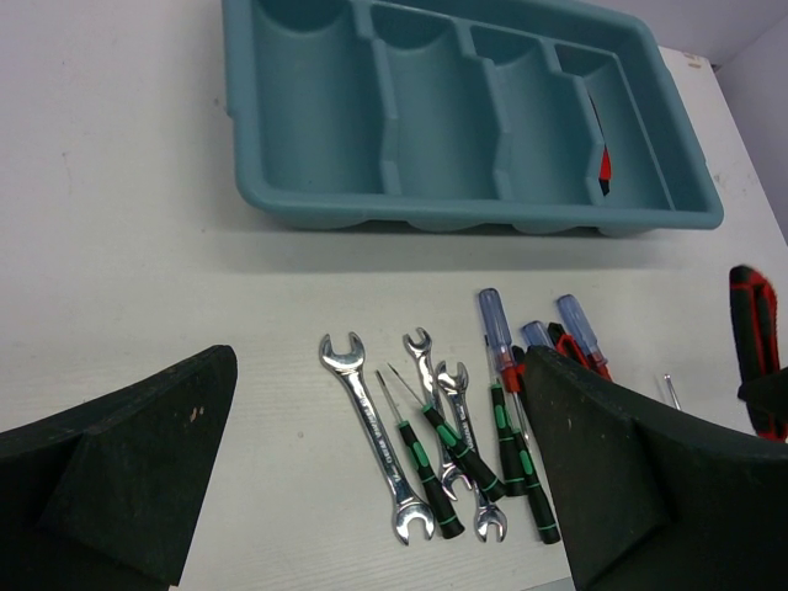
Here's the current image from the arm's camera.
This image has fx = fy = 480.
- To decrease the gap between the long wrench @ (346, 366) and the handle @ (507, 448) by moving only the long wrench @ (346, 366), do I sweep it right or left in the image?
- right
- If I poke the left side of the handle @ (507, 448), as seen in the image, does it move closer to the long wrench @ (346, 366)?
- no
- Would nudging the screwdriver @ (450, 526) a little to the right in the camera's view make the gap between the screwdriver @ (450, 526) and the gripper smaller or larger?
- larger
